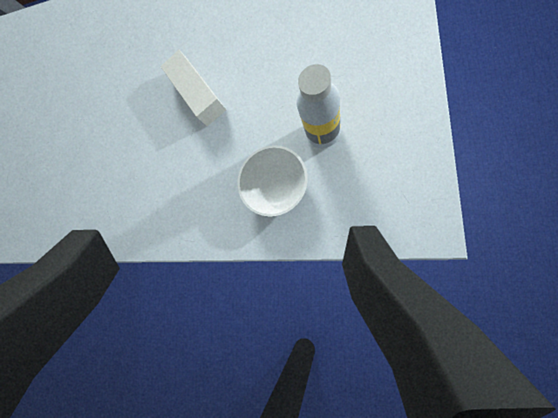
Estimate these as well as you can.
<question>checking depth order, the bottle at <319, 106> or the block at <193, 88> nearer the camera?</question>
<answer>The bottle is closer to the camera.</answer>
<question>Of the bowl at <272, 180> and point <530, 96>, which sits deeper in the scene?</question>
<answer>Point <530, 96>.</answer>
<question>Point <533, 71> — depth?</question>
<answer>Maybe 1038 mm.</answer>
<question>Depth reading at point <59, 185>?</question>
<answer>Maybe 443 mm.</answer>
<question>Please tell me the depth of point <348, 190> as seen from the camera.</question>
<answer>The camera is 325 mm from point <348, 190>.</answer>
